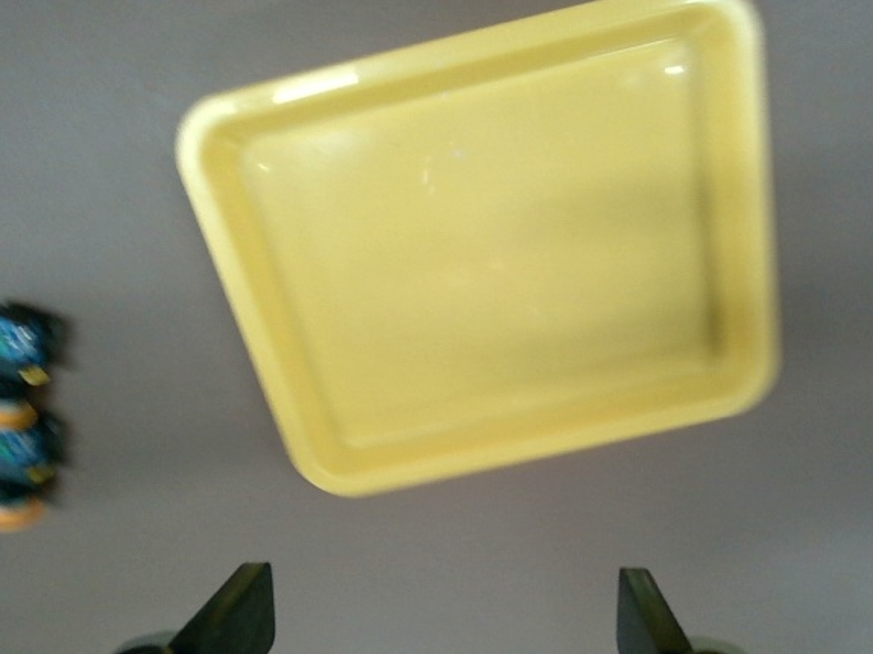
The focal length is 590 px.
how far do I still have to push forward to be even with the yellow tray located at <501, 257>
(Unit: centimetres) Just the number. 23.6
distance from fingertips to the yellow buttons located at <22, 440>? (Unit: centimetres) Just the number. 37.9
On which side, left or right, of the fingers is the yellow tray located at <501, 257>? right
